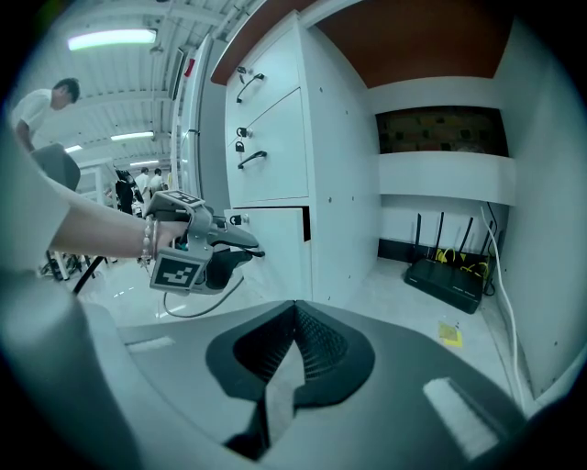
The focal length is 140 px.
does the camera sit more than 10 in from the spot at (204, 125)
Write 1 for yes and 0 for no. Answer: 1
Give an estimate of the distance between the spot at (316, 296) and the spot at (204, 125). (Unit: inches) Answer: A straight line from the spot at (316, 296) to the spot at (204, 125) would be 34.8 in long.
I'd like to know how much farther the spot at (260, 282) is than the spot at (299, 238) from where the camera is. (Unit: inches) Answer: The camera's distance to the spot at (260, 282) is greater than its distance to the spot at (299, 238) by 5.6 in.
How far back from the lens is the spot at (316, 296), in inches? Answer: Measured from the camera, the spot at (316, 296) is 8.8 in away.
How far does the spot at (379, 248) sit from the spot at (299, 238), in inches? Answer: A string stretched from the spot at (299, 238) to the spot at (379, 248) would measure 20.3 in.
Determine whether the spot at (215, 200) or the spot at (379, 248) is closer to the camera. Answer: Of the spot at (215, 200) and the spot at (379, 248), the lower depth value goes to the spot at (379, 248).
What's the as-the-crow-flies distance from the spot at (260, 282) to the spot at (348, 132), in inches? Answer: The distance from the spot at (260, 282) to the spot at (348, 132) is 16.0 in.
